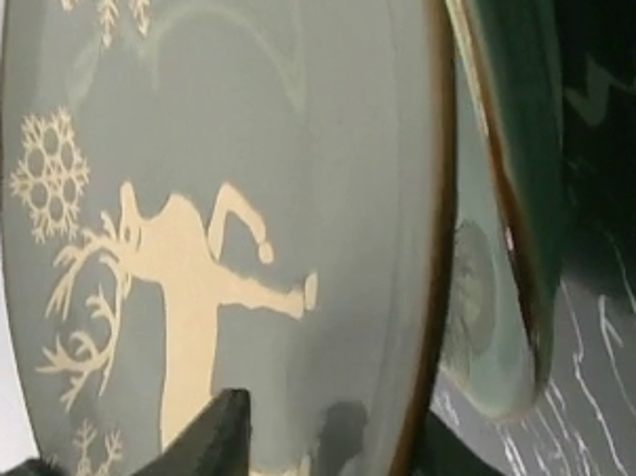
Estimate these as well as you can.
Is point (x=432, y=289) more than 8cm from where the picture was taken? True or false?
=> true
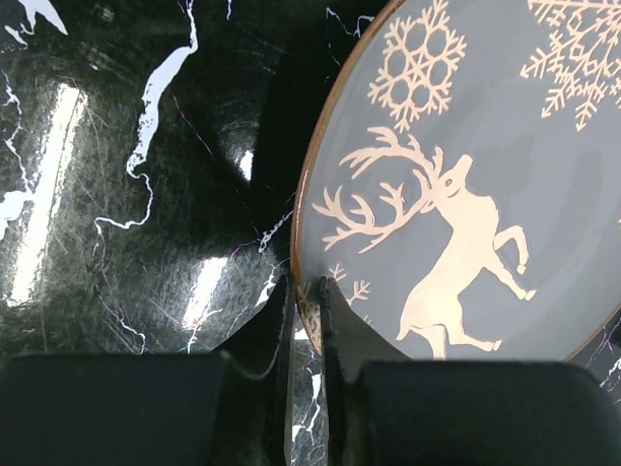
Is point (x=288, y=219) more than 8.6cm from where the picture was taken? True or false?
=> true
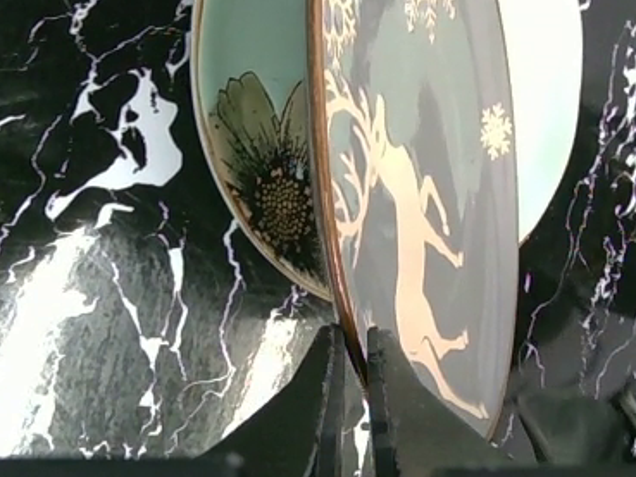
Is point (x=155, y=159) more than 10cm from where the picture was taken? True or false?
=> true
